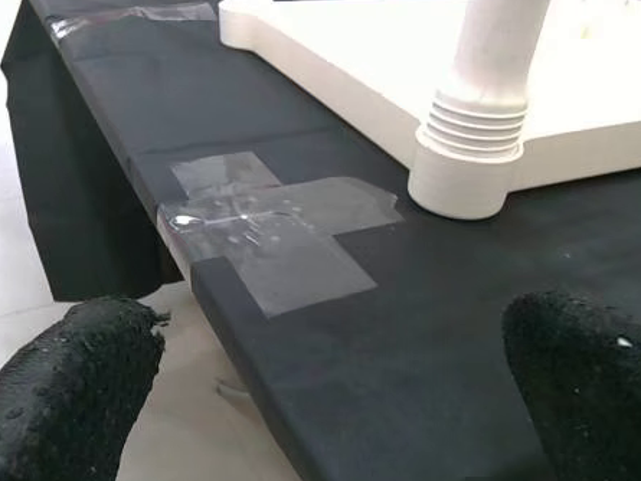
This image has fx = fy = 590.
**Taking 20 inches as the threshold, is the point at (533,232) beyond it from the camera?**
nope

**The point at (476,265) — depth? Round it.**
29 centimeters

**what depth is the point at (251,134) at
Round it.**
40 centimeters

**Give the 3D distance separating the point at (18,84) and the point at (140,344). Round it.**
89 centimeters

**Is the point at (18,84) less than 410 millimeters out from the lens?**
nope

